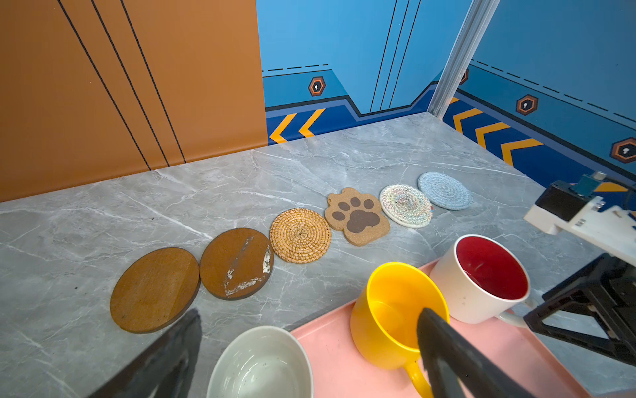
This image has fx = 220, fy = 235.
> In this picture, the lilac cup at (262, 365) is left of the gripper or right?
Left
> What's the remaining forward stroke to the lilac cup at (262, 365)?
Around 8.6 centimeters
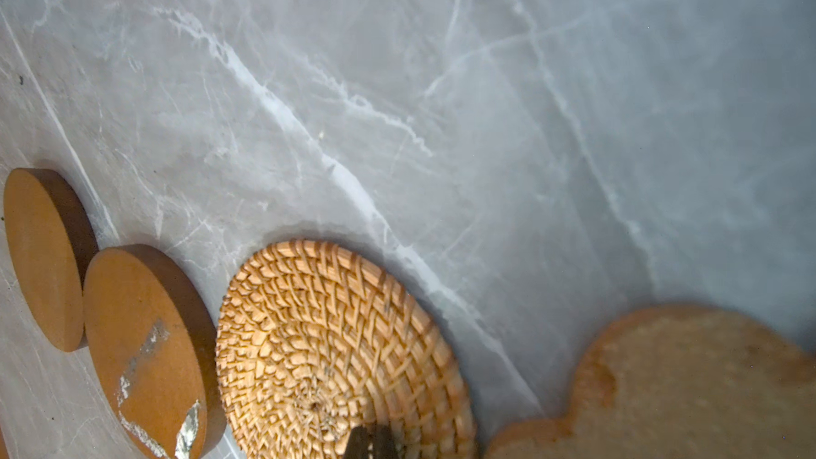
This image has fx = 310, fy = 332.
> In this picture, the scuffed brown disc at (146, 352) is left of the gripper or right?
Left
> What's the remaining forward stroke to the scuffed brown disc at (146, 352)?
Around 5.3 centimeters
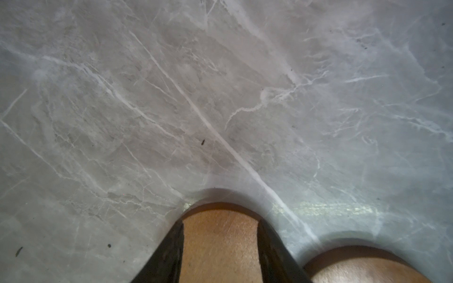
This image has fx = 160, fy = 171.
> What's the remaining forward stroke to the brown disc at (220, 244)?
Around 1.4 centimeters
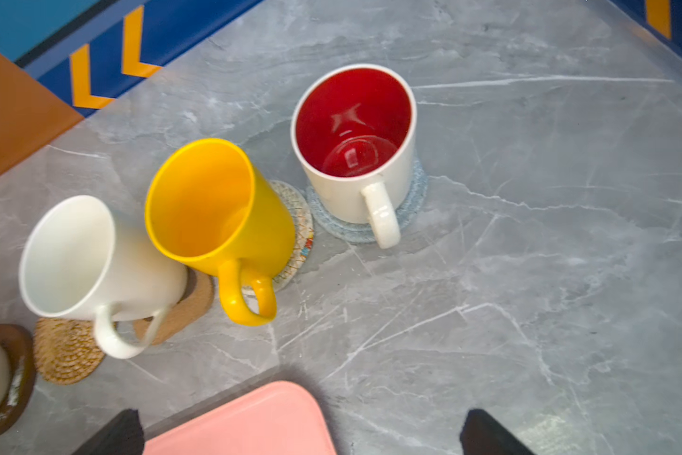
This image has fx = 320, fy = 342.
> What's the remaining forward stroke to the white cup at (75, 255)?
Around 16.6 centimeters
